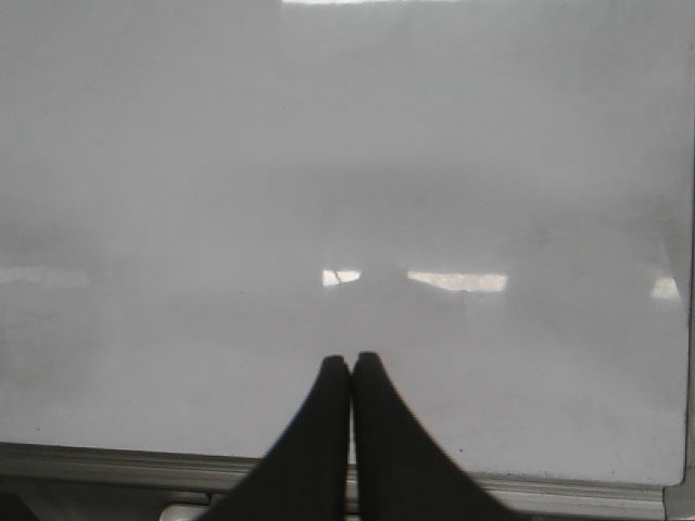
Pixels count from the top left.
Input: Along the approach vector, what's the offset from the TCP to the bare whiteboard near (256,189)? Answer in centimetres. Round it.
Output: Approx. 19 cm.
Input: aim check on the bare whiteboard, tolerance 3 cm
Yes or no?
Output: No.
